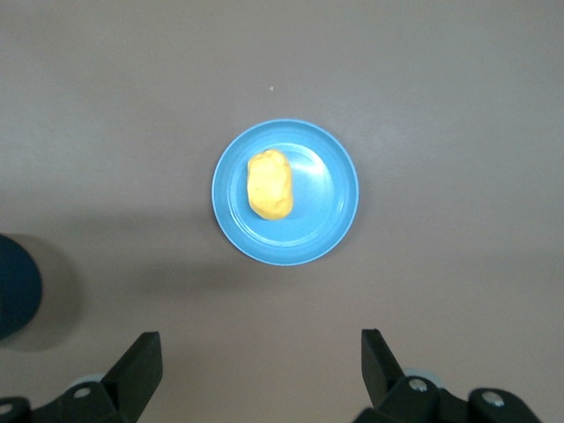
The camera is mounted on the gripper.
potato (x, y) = (269, 184)
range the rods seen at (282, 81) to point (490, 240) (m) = Not in the image
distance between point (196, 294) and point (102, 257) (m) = 0.145
